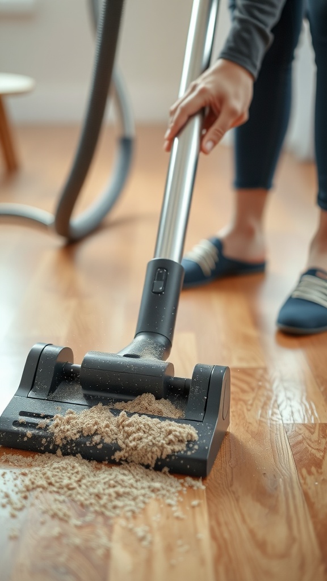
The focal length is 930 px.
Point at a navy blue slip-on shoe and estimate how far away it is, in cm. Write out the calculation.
Pixel: (213, 264)
Endpoints: (181, 264), (265, 264)
Span in pixels = 265 − 181 = 84 px
Real span ≈ 20.0 cm
Distance from the camera = focal length × real span ÷ span in pixels = 930 × 20.0 ÷ 84 = 221.4 cm
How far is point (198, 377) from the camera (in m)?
1.46
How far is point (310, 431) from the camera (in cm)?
157.2
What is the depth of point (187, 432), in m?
1.42
